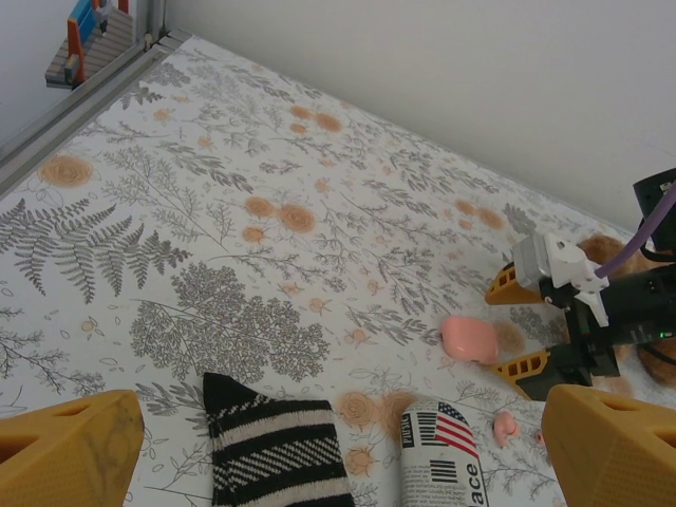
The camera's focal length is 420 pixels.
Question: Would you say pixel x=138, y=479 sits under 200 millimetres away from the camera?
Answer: No

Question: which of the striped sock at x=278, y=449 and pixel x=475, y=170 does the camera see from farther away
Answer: pixel x=475, y=170

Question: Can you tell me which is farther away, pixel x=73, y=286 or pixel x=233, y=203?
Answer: pixel x=233, y=203

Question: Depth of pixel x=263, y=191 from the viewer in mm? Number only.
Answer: 451

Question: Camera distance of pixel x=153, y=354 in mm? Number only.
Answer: 304

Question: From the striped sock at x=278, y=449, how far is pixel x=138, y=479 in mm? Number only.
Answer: 87

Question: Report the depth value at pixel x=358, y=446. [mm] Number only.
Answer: 317

